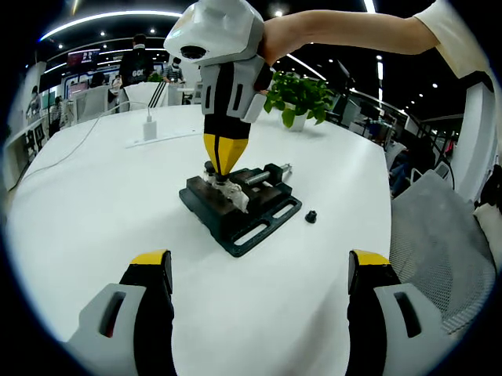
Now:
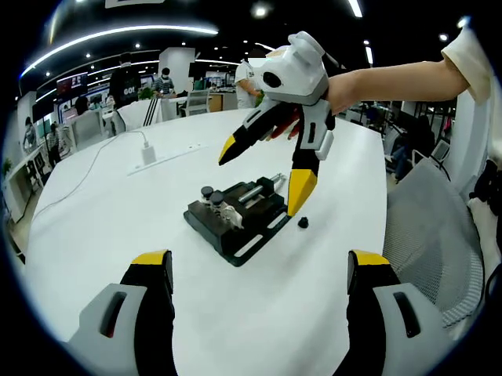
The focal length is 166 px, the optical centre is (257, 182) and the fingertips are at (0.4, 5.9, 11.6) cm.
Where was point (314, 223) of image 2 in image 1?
[321, 219]
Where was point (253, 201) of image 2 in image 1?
[258, 188]
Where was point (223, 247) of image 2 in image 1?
[221, 231]
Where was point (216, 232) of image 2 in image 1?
[216, 212]
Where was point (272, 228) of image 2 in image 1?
[278, 218]
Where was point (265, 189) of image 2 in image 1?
[272, 177]
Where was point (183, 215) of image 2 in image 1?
[179, 193]
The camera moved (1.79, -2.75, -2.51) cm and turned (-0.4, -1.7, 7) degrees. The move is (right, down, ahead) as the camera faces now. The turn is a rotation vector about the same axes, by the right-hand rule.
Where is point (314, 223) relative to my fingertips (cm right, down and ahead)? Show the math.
Match in image 1: (321, 219)
Lens distortion: small
Without the rotation = (321, 219) rotated by (0.4, 1.7, -7) degrees = (331, 210)
Shift in x = 331 - 314 = 17 px
Pixels from centre = 331 - 257 = 74 px
Depth = (focal length · move right - pixels from centre · move ahead) / shift = (166 · 1.79 - 74 · (-2.51)) / 17 = (297.14 - (-185.74)) / 17 = 482.88 / 17 = 28.4 cm
Right of the camera ≈ 10.3 cm
Down from the camera ≈ 7.5 cm
Offset = (right, down, depth) - fingertips = (10.3, 7.5, 28.4) - (0.4, 5.9, 11.6) = (9.9, 1.6, 16.8) cm
If I closed now, would that point be between the fingertips? no
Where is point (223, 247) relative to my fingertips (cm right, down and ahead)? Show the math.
Match in image 1: (221, 231)
Lens distortion: too large to triangulate
Estimated depth ≈ 19.8 cm
Right of the camera ≈ -4.4 cm
Down from the camera ≈ 8.3 cm
Offset = (right, down, depth) - fingertips = (-4.4, 8.3, 19.8) - (0.4, 5.9, 11.6) = (-4.8, 2.4, 8.2) cm
If I closed now, would that point be between the fingertips? no
